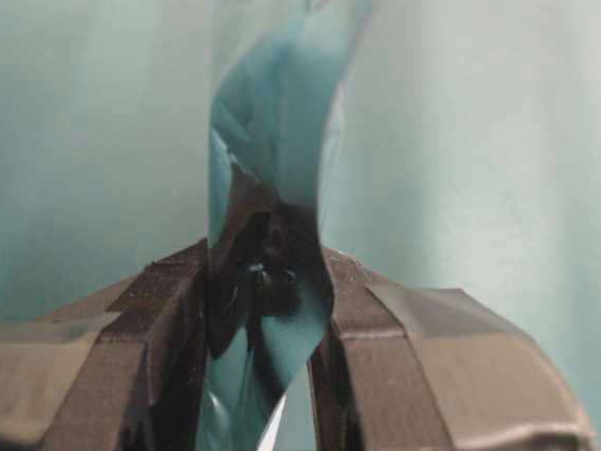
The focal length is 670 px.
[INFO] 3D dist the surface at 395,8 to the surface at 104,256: 12.8 centimeters
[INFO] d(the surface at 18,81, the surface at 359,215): 10.7 centimeters
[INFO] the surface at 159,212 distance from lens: 17.6 centimeters
